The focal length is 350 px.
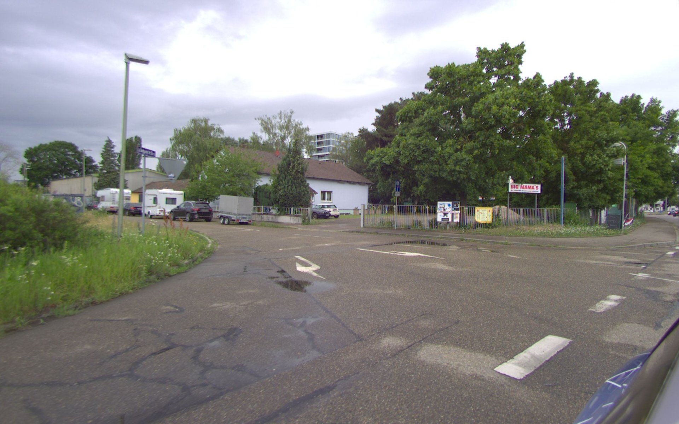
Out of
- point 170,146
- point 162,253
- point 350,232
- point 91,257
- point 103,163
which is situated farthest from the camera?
point 170,146

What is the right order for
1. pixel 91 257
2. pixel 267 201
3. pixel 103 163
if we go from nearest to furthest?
pixel 91 257
pixel 267 201
pixel 103 163

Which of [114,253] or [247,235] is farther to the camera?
[247,235]

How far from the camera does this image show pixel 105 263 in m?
6.67

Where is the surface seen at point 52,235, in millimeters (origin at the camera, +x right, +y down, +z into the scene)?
(-5713, 533, 7112)

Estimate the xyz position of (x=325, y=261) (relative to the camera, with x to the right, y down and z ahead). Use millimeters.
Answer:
(-255, 1406, 9524)

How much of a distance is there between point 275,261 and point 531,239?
37.1ft

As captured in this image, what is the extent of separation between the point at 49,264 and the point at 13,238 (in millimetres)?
985

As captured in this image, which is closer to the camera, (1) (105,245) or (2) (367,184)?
(1) (105,245)

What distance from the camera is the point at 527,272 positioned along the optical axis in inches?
318

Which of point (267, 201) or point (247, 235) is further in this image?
point (267, 201)

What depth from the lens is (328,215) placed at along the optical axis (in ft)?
107

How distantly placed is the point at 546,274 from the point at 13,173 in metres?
11.2

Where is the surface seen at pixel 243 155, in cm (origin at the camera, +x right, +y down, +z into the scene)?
(-877, -479, 3350)

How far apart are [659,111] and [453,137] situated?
34764mm

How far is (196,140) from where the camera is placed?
70.5 metres

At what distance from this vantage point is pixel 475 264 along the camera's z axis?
9.09 meters

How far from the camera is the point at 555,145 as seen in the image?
2180 cm

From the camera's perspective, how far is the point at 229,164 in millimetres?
32307

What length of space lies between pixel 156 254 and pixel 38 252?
2.02m

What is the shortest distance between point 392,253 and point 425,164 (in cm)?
807

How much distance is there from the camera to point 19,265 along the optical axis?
5.42 metres

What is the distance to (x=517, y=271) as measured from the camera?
8.20 m
